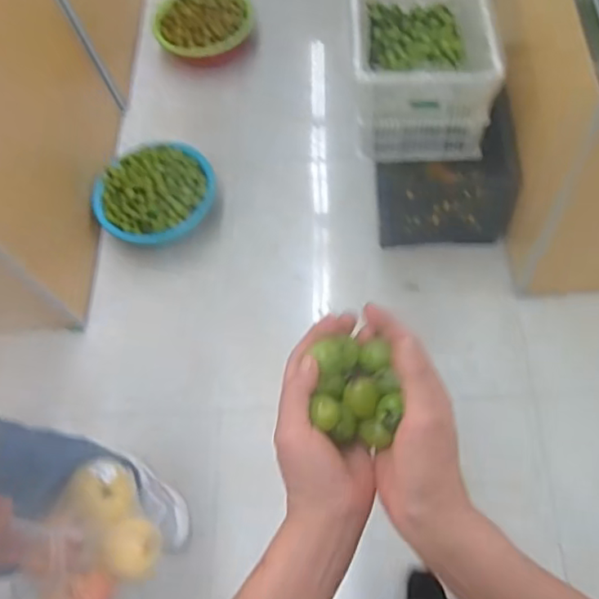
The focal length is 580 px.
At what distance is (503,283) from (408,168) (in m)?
0.402

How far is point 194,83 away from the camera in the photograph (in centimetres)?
207.1

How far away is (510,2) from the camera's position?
1.422 metres

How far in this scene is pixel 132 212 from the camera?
1.669 m

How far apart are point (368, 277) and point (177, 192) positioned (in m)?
0.586

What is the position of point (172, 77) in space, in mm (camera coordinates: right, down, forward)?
(-440, -777, 2087)

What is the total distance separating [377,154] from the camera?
140.6 centimetres

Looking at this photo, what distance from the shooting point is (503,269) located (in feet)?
5.006

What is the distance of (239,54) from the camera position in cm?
211.9

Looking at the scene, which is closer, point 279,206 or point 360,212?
point 360,212

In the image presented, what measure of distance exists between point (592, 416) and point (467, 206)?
61.2 centimetres

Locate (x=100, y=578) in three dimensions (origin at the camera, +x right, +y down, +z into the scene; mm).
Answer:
(-287, 406, 870)

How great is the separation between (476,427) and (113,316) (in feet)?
3.318

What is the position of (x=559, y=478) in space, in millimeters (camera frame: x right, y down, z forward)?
(604, 416, 1296)

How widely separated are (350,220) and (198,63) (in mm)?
948

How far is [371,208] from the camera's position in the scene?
154.7cm

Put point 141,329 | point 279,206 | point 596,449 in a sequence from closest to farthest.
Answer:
point 596,449 < point 141,329 < point 279,206

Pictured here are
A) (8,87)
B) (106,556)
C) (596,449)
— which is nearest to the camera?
(106,556)

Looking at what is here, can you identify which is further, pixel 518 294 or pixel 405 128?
pixel 518 294

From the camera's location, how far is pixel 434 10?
1486 millimetres

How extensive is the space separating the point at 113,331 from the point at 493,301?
1032 millimetres

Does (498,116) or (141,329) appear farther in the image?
(141,329)

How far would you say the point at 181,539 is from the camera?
4.441 ft
